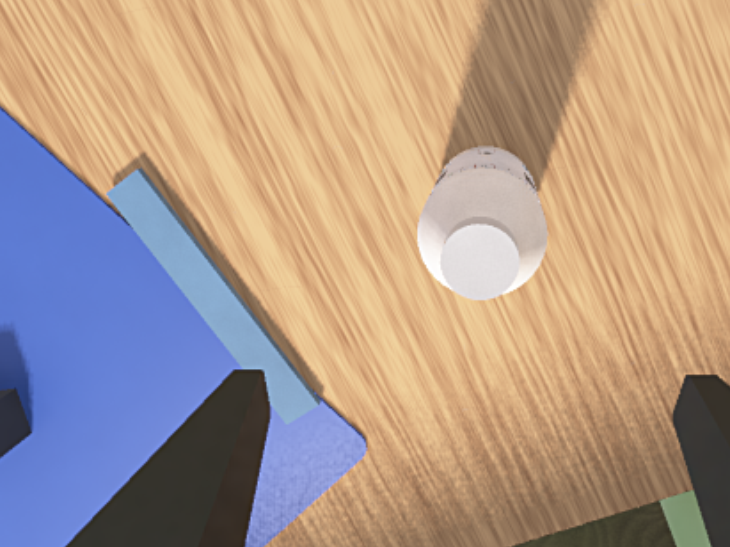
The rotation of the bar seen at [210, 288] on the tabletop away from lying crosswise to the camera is 53 degrees.
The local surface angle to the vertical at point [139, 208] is 90 degrees.
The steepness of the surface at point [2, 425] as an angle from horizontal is 90 degrees.
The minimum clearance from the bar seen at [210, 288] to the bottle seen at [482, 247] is 13.1 centimeters.
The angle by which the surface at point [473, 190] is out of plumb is 30 degrees.
